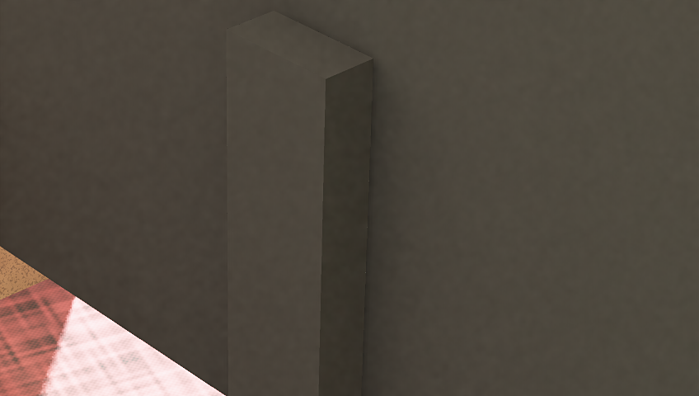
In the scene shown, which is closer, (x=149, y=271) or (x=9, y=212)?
(x=149, y=271)

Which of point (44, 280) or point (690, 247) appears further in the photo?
point (44, 280)

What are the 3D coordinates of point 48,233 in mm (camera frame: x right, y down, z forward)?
(-146, 17, 979)

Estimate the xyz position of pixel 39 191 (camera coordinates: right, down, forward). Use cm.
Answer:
(-15.0, -0.3, 97.1)

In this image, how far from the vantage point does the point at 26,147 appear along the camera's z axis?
0.965 metres

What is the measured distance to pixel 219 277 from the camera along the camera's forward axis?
0.885 metres

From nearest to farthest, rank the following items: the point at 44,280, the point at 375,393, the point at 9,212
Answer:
the point at 375,393
the point at 9,212
the point at 44,280

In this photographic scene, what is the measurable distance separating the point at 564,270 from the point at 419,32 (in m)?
0.101

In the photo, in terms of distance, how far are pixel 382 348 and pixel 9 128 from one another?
252 mm

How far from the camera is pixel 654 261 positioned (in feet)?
2.262

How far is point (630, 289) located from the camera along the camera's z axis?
703 mm

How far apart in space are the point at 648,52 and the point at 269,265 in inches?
8.34

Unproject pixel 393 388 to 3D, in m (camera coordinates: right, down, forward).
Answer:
(0.018, 0.078, 0.822)

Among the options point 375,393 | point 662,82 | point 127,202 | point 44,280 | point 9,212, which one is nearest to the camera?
point 662,82

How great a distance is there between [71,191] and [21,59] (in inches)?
2.60

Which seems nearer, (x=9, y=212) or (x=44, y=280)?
(x=9, y=212)

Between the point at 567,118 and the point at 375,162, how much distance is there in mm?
107

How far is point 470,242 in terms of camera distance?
2.479 ft

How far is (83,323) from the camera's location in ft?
3.582

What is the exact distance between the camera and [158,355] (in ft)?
3.504

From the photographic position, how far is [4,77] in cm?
95.7

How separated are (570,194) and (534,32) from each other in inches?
2.33

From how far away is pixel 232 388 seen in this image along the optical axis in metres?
0.859
